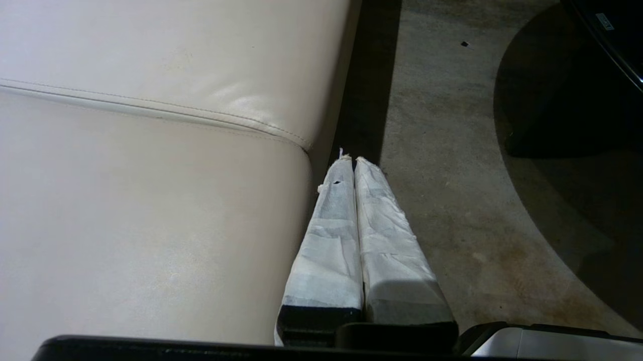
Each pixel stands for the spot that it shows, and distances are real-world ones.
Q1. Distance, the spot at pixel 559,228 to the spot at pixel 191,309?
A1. Approximately 79.4 cm.

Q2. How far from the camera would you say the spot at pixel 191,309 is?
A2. Approximately 24.2 cm.

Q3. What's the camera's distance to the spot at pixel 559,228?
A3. Approximately 72.4 cm.

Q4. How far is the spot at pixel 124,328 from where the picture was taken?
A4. Approximately 23.6 cm.

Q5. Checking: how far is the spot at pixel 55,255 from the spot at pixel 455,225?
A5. Approximately 68.9 cm.

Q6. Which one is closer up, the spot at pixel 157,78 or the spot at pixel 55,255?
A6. The spot at pixel 55,255.

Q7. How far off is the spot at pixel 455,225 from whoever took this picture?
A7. Approximately 71.9 cm.

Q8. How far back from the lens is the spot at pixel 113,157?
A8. Approximately 29.6 cm.

